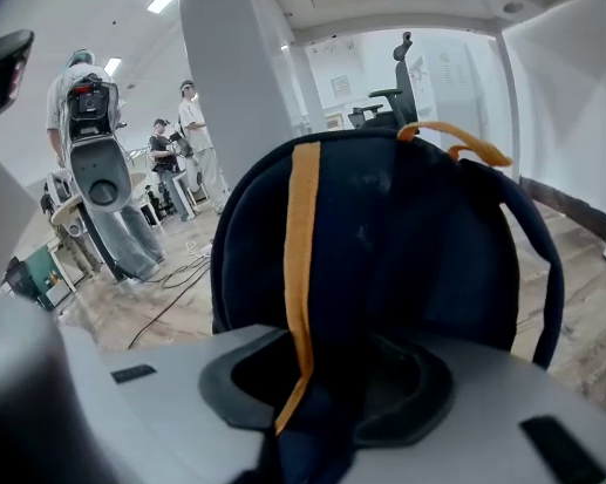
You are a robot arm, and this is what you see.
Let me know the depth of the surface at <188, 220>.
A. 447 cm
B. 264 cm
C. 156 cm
B
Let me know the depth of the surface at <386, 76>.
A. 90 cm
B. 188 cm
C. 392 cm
B
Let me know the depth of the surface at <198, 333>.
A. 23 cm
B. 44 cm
B
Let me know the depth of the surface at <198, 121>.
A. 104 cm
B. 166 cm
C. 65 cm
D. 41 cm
B
